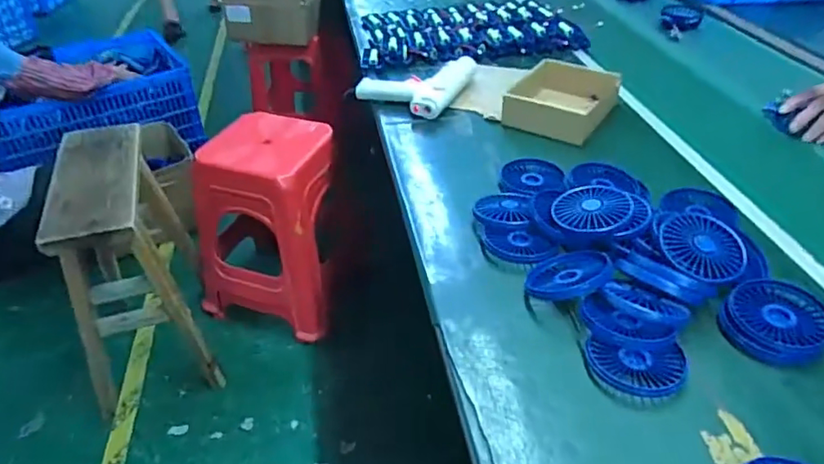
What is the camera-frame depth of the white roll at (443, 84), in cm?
93.3
